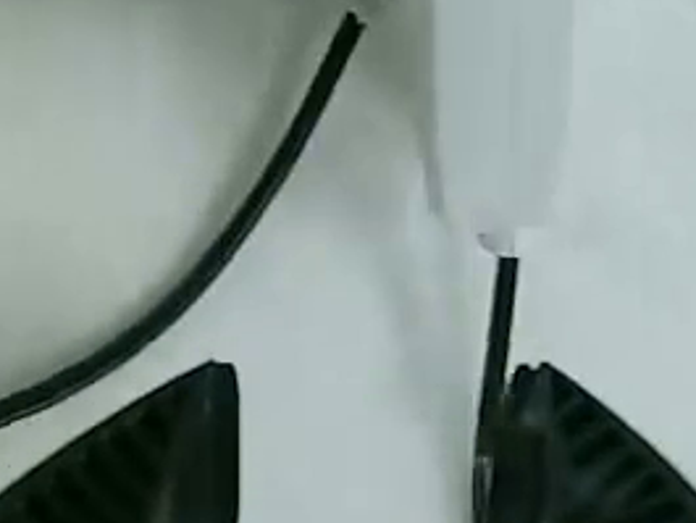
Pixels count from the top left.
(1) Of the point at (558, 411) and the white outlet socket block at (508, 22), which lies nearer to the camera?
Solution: The point at (558, 411).
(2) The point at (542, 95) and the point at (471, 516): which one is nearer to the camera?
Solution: The point at (542, 95).
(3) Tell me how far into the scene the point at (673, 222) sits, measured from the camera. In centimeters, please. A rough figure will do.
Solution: Roughly 20 cm.
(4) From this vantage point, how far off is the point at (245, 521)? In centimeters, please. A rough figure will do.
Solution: Roughly 19 cm.
